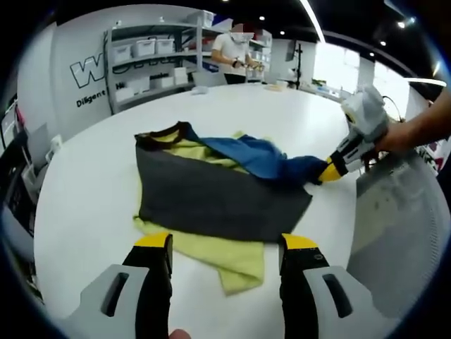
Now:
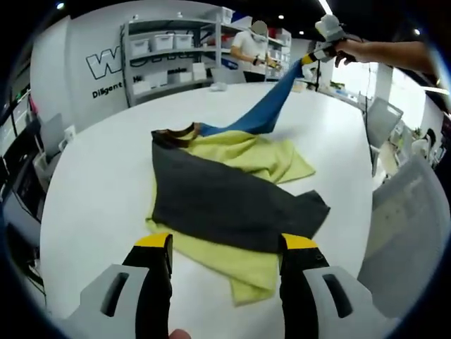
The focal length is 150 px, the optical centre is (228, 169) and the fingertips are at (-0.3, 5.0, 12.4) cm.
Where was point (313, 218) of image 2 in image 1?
[295, 206]
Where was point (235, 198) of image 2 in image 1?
[217, 192]
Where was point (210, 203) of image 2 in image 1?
[194, 198]
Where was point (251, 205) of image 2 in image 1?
[234, 197]
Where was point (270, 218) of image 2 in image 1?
[253, 209]
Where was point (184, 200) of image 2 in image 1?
[169, 198]
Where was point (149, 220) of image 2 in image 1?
[136, 218]
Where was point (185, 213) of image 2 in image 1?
[171, 209]
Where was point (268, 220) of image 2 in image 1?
[251, 211]
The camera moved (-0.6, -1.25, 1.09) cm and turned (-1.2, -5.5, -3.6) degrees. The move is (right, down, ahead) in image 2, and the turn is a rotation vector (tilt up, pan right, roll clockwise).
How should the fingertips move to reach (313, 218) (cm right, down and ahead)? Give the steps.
In image 1: (295, 206)
Lens distortion: too large to triangulate
Depth: about 19.3 cm
Right of the camera: about 12.9 cm
Down from the camera: about 7.5 cm
Offset = (right, down, depth) - fingertips = (12.9, 7.5, 19.3) - (-0.3, 5.0, 12.4) = (13.2, 2.5, 6.9) cm
Between the fingers? no
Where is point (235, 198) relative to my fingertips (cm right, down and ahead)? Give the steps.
In image 1: (217, 192)
Lens distortion: small
Corrected for the turn = (217, 192) rotated by (1.2, 5.5, 3.6) degrees = (230, 188)
Parallax in y = 188 - 198 = -10 px
Pixels from centre = 188 - 169 = 19 px
Depth = (focal length * move down - pixels from centre * move ahead) / parallax = (150 * (-1.25) - 19 * 1.09) / (-10) = (-187.5 - 20.71) / (-10) = -208.21 / (-10) = 20.8 cm
Right of the camera = (x - centre x) * depth / focal length = (235 - 228) * 20.8 / 150 = 1.0 cm
Down from the camera = (y - centre y) * depth / focal length = (198 - 169) * 20.8 / 150 = 4.0 cm
Offset = (right, down, depth) - fingertips = (1.0, 4.0, 20.8) - (-0.3, 5.0, 12.4) = (1.3, -1.0, 8.4) cm
Between the fingers? no
